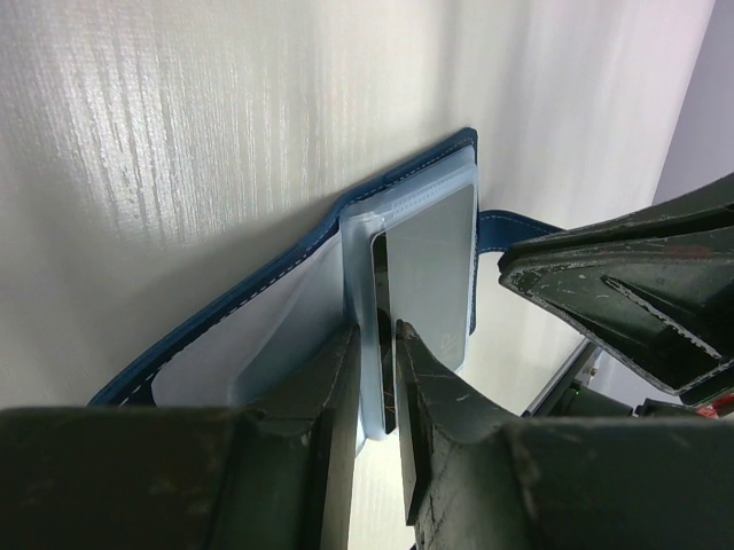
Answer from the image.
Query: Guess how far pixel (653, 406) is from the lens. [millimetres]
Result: 413 millimetres.
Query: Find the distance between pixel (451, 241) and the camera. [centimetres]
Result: Estimated at 16.0 centimetres.
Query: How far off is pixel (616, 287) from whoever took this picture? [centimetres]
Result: The depth is 16.0 centimetres.
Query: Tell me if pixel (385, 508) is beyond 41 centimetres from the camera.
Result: no
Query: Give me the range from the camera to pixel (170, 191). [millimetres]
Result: Approximately 93 millimetres.
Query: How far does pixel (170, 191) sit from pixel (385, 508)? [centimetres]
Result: Close to 20.0 centimetres.
